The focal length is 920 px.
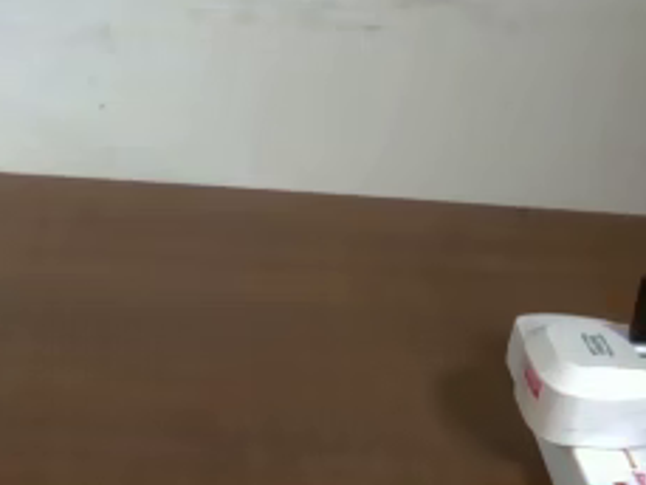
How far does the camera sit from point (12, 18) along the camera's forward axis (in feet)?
1.853

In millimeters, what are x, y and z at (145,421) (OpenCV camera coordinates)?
(-77, 78, 389)

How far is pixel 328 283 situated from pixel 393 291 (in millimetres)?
36

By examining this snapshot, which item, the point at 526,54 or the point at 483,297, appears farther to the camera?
the point at 526,54

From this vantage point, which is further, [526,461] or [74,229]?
[74,229]

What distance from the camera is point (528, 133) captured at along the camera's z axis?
0.628 m

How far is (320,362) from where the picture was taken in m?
0.448

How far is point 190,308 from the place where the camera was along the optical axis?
0.480m

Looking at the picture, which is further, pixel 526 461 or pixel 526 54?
pixel 526 54

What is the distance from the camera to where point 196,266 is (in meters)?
0.523

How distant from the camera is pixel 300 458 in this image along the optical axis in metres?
0.382

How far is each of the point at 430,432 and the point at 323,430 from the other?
4.8cm

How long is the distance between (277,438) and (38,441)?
0.102 m

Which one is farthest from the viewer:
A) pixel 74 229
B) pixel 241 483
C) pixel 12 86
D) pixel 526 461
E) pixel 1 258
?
pixel 12 86

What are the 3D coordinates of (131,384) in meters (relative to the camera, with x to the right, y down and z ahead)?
(-0.089, 0.066, 0.413)

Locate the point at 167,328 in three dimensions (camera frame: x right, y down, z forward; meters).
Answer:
(-0.079, 0.044, 0.460)

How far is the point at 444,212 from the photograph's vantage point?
0.630 m

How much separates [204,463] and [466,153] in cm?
33.3

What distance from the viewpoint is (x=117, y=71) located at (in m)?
0.586

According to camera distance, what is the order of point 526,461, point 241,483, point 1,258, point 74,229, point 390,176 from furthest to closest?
point 390,176
point 74,229
point 1,258
point 526,461
point 241,483

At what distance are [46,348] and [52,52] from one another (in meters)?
0.231

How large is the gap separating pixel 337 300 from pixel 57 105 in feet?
0.774

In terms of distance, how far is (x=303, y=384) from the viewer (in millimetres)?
431
